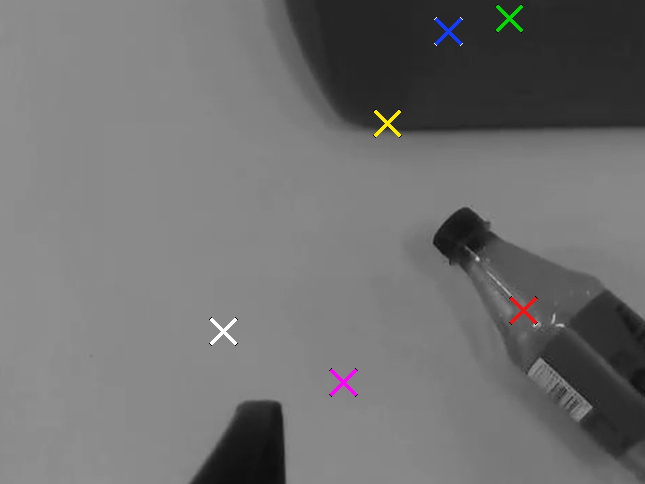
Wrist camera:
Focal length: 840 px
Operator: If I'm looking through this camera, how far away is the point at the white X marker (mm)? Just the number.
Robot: 444
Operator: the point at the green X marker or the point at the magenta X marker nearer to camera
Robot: point at the magenta X marker
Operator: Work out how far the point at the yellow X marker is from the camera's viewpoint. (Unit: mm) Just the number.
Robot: 528
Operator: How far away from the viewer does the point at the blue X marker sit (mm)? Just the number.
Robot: 587
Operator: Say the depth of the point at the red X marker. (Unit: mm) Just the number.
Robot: 426
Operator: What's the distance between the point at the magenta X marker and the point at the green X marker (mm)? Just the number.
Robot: 309
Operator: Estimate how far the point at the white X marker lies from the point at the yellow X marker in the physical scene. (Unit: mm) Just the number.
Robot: 174
